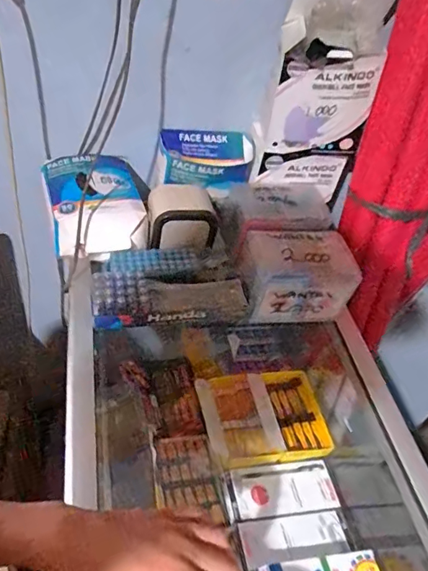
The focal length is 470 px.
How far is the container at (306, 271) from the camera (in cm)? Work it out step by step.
Edges: (237, 271), (360, 271)
True size: about 16.0 cm
Apparent size = 360 - 237 = 123 px
Depth = focal length * true size / apparent size = 470 * 16.0 / 123 = 61.1 cm
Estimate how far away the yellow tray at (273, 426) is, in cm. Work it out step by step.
Edges: (204, 426), (320, 409)
True size: about 17.6 cm
Apparent size = sqrt((320 - 204)^2 + (426 - 409)^2) = 117 px
Depth = focal length * true size / apparent size = 470 * 17.6 / 117 = 70.7 cm
